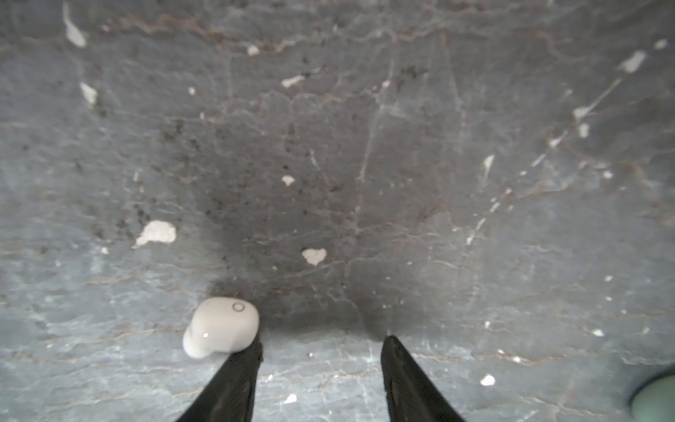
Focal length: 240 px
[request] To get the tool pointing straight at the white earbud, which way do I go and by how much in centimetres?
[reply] left by 3.3, up by 1.8
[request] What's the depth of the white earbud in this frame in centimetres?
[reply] 8.2
